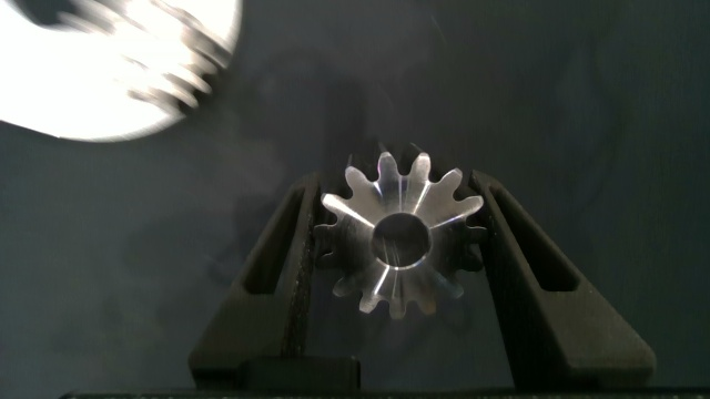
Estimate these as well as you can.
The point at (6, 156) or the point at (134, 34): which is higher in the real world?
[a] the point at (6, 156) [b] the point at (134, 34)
[b]
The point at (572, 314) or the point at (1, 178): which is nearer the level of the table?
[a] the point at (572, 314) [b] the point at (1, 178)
[b]
